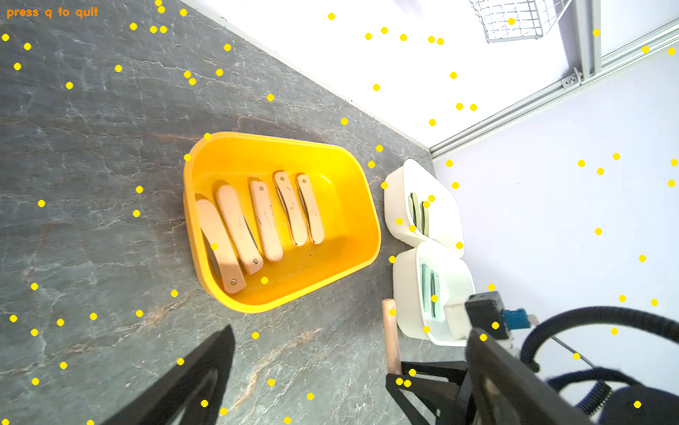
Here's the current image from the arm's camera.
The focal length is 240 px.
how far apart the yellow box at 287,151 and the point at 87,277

21.3 cm

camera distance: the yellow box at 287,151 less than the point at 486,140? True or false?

true

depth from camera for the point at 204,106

29.8 cm

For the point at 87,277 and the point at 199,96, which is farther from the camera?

the point at 199,96

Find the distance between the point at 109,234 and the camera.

20.6 cm

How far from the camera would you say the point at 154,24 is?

28.2 cm

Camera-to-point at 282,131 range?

37.4 cm

